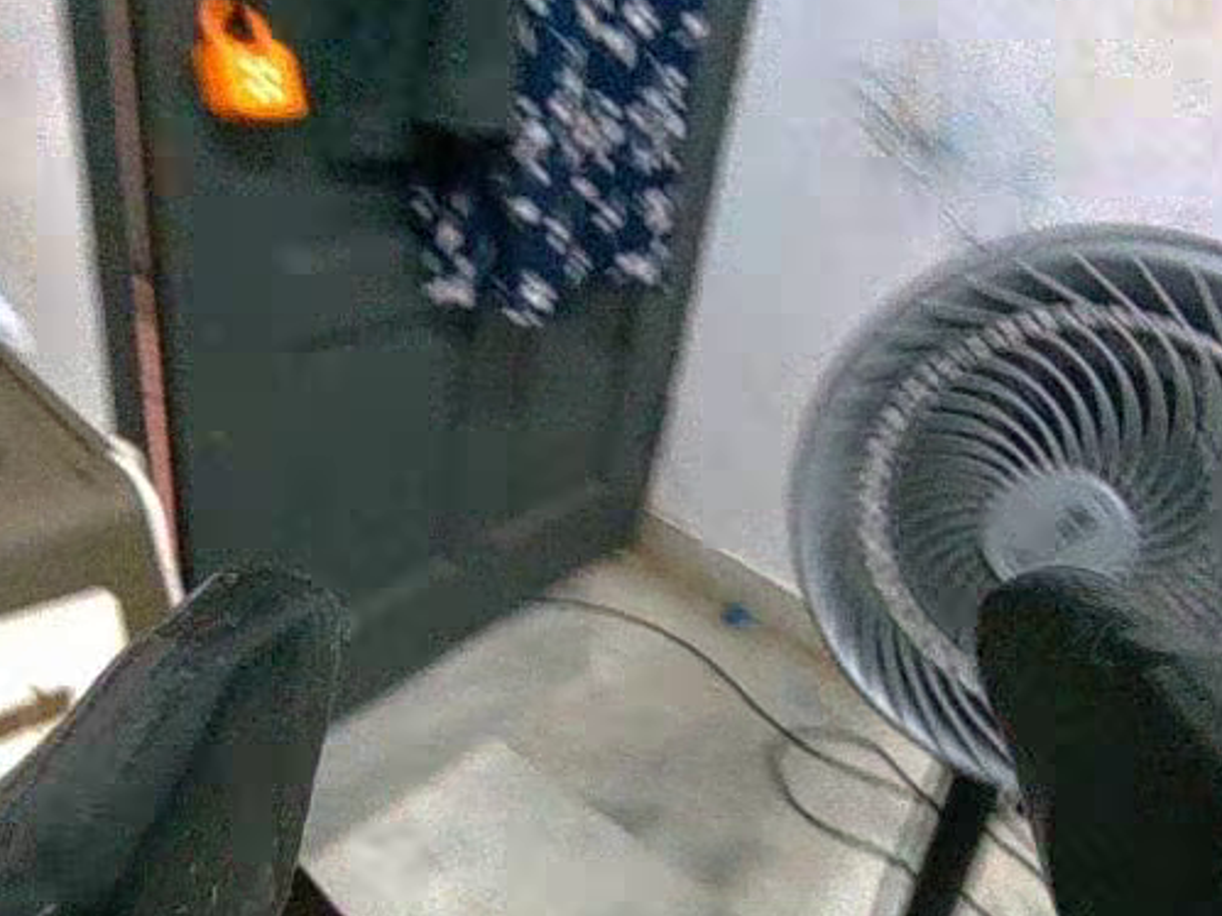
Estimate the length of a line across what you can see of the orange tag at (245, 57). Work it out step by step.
Physical size ≈ 7.1 cm
Endpoints: (192, 57), (295, 57)
Apparent size = 295 - 192 = 103 px
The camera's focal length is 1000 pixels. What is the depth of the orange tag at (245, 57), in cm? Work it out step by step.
Depth = focal length * physical size / apparent size = 1000 * 7.1 / 103 = 68.9 cm
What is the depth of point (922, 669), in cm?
49.5
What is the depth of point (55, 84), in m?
0.660
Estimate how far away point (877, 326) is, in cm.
46.9
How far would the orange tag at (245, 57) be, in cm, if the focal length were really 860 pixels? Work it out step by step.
Depth = focal length * physical size / apparent size = 860 * 7.1 / 103 = 59.3 cm
